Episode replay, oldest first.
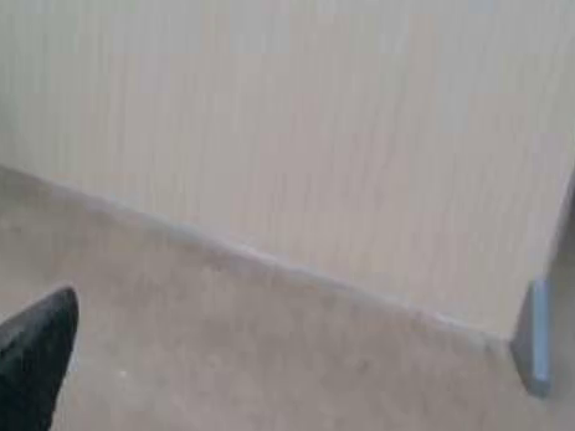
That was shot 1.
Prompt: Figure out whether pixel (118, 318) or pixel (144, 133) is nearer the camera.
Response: pixel (118, 318)

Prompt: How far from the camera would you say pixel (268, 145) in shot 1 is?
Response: approximately 116.8 cm

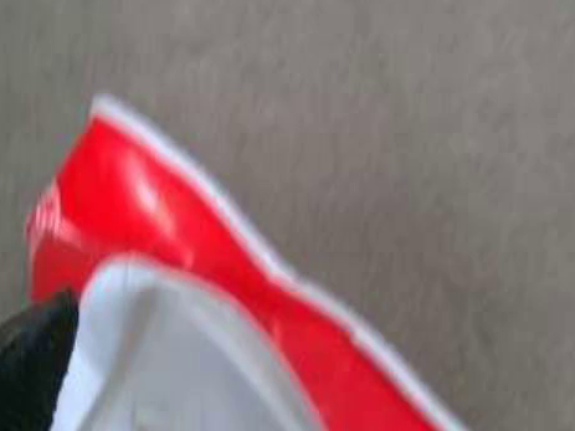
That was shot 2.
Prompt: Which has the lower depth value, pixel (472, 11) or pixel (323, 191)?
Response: pixel (323, 191)

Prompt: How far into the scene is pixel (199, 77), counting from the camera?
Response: approximately 22.8 cm

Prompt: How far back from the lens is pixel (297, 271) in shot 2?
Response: approximately 21.5 cm

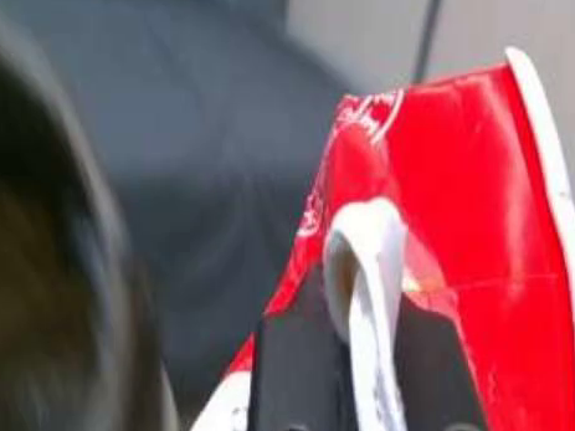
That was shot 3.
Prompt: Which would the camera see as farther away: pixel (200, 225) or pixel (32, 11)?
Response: pixel (32, 11)

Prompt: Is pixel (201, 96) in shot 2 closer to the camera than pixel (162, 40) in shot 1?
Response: yep

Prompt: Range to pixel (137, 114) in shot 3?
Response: approximately 77.7 cm

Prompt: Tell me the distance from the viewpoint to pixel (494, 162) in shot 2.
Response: approximately 24.1 cm

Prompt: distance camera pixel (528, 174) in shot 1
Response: approximately 109.1 cm

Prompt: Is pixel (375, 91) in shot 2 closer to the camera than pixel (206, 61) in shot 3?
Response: yep

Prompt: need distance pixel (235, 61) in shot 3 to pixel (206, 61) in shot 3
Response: approximately 5.4 cm

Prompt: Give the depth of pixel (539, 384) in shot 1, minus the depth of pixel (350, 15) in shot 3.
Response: -15.6 cm

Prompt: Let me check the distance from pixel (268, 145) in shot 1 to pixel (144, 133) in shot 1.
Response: approximately 24.8 cm

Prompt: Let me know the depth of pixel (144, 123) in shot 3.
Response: approximately 76.1 cm

